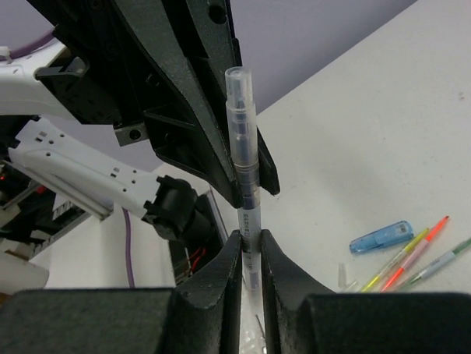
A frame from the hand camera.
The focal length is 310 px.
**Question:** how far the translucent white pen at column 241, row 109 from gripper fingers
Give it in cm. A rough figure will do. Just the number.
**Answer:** 7

